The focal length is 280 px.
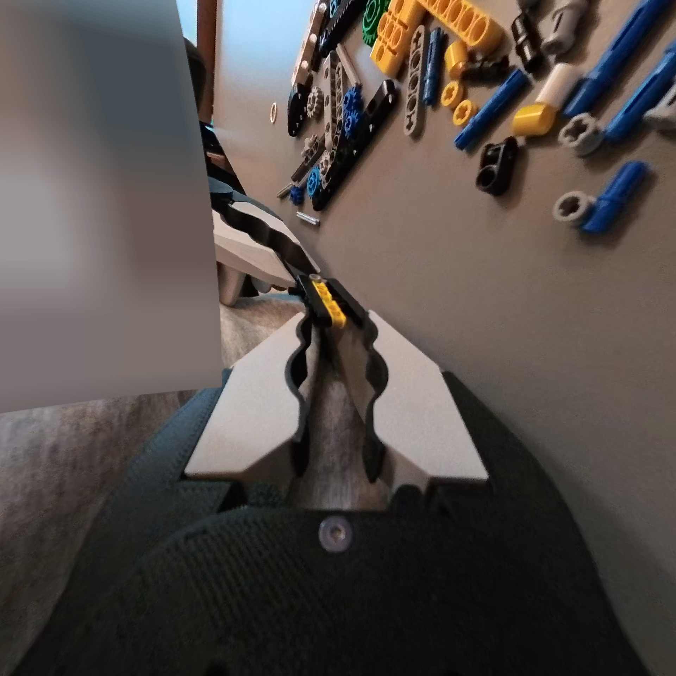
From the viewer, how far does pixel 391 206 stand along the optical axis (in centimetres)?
14.1

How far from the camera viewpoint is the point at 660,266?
2.53 inches

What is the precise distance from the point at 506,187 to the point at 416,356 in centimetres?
6.2

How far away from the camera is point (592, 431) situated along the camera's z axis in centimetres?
7.6

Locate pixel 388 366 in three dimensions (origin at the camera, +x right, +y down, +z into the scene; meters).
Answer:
(0.017, 0.010, 0.095)

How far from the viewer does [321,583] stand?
4.4 centimetres

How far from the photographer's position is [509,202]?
0.302ft

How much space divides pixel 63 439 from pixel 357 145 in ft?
0.603

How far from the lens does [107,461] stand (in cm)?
10.5

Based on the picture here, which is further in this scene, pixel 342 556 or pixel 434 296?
pixel 434 296

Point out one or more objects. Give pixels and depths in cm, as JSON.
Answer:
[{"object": "black connector", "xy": [496, 167], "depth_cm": 8.8}]

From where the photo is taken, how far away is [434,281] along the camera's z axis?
0.120m

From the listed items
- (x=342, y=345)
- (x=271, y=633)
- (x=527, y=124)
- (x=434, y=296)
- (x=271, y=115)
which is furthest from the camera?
(x=271, y=115)

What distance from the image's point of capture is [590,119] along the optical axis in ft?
0.223

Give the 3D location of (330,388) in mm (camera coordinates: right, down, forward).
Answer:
(-6, 35, 199)

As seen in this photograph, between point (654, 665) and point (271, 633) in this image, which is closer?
point (271, 633)

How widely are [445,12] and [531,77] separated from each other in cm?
4.5

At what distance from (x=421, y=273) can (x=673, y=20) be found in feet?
0.275
